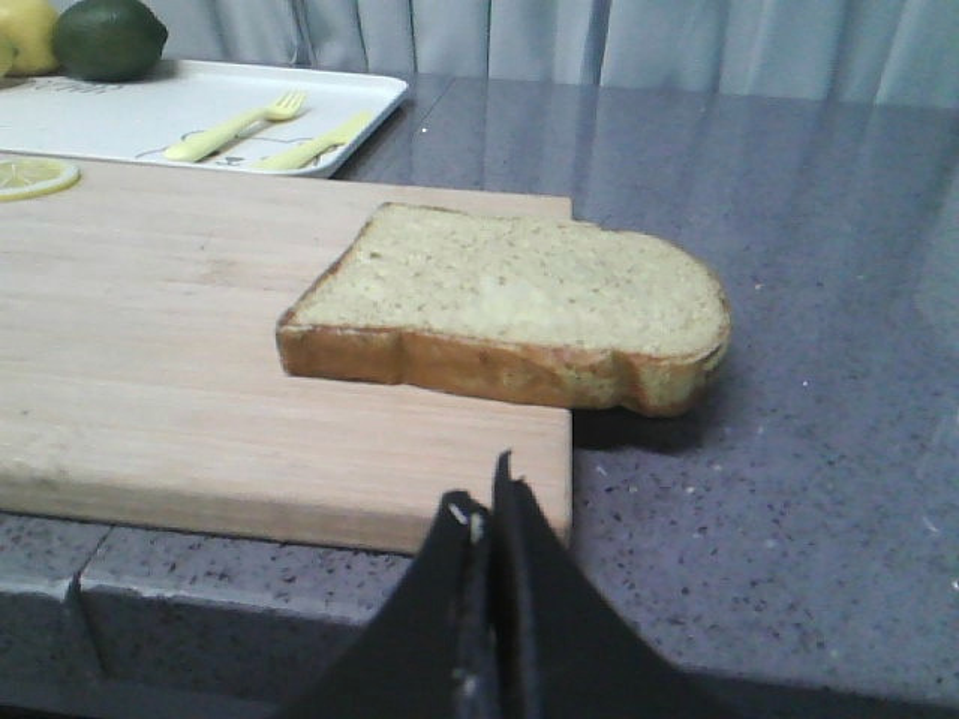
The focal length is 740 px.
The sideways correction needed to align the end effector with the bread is 1.4 cm to the right.
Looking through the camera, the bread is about 24.4 cm away.
